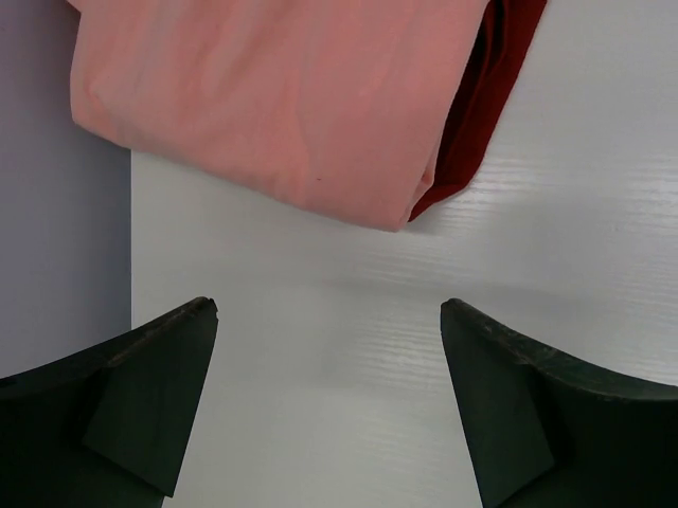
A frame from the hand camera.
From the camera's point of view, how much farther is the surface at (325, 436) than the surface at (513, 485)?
roughly 17.4 cm
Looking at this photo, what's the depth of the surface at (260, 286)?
roughly 27.0 cm
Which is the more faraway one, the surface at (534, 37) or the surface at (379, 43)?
the surface at (534, 37)
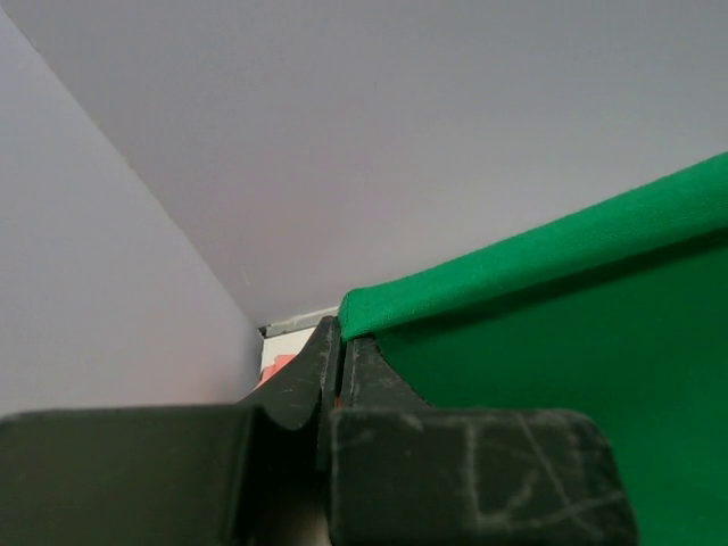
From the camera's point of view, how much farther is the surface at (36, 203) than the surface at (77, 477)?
roughly 38.7 cm
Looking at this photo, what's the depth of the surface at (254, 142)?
roughly 57.1 cm
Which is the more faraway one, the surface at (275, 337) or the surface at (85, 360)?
the surface at (275, 337)
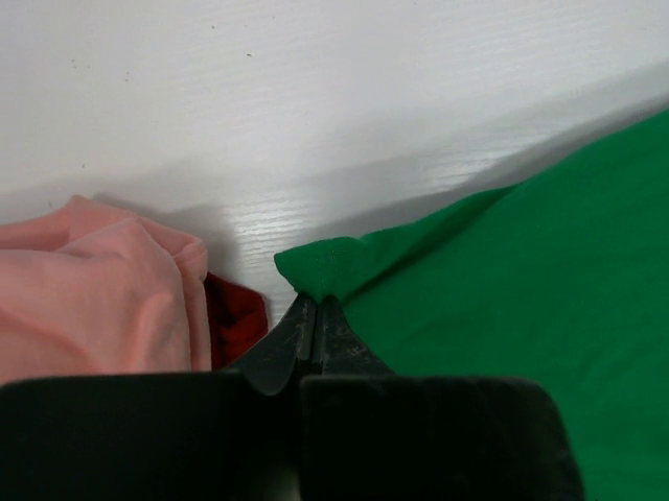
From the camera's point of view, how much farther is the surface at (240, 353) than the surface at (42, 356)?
roughly 4.3 cm
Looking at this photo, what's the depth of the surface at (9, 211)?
roughly 21.3 cm
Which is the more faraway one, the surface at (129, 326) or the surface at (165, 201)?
the surface at (165, 201)
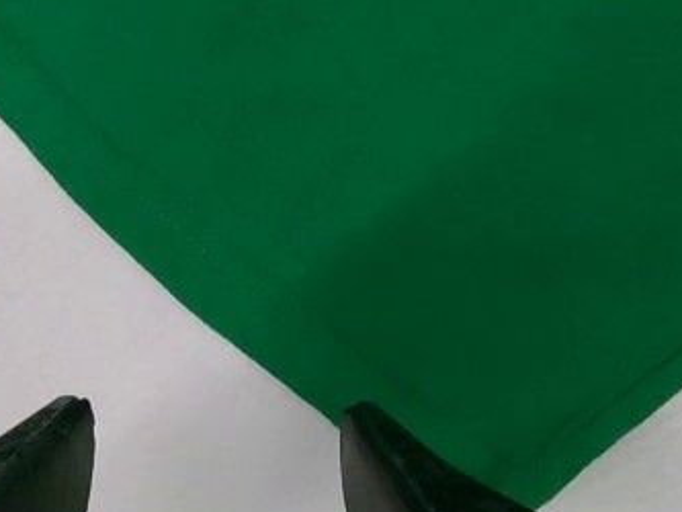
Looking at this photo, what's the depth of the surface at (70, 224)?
roughly 21.9 cm
